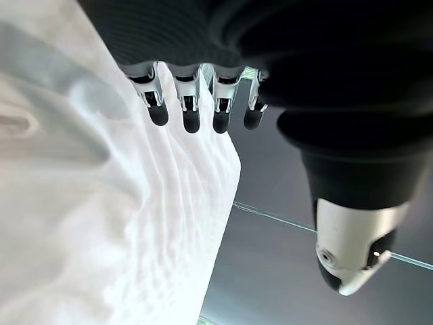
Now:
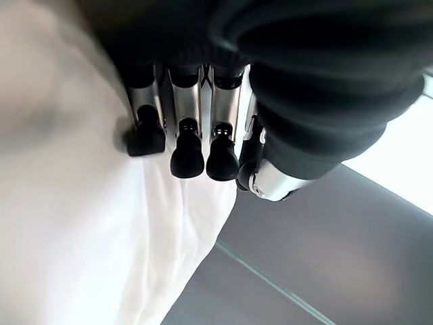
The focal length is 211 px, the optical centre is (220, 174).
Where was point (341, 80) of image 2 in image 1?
on the gripper
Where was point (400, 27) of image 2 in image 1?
on the gripper
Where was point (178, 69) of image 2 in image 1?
on the gripper
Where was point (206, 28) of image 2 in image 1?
on the gripper
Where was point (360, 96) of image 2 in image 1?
on the gripper
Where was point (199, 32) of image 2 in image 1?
on the gripper
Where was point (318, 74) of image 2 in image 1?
on the gripper
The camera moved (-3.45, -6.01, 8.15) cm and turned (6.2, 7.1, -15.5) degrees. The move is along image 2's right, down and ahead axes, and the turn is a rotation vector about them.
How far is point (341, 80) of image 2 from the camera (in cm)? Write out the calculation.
Match in image 1: it moves with the camera, so can't triangulate
Depth by eye ≈ 5.2 cm
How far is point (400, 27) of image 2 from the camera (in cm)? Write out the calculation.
Match in image 1: it moves with the camera, so can't triangulate
Depth by eye ≈ 4.2 cm
